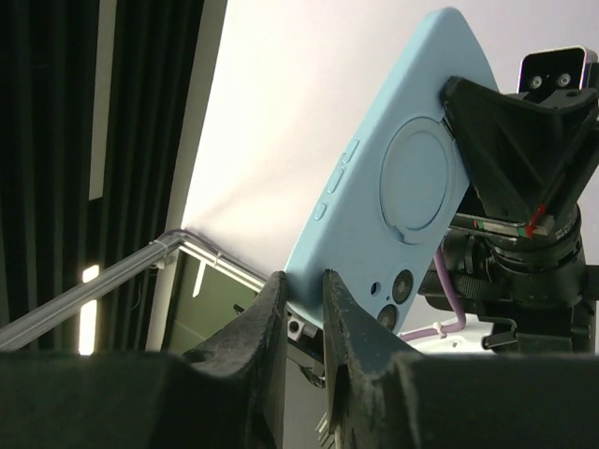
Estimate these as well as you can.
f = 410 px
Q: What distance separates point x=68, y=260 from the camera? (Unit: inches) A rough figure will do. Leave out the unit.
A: 94
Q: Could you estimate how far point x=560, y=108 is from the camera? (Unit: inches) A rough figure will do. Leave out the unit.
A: 8
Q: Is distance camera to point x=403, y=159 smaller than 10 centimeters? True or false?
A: False
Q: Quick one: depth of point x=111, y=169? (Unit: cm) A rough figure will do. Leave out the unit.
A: 235
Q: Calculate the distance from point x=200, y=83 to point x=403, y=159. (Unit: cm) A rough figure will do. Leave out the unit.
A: 261
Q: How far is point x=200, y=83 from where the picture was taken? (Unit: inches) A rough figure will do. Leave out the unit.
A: 100
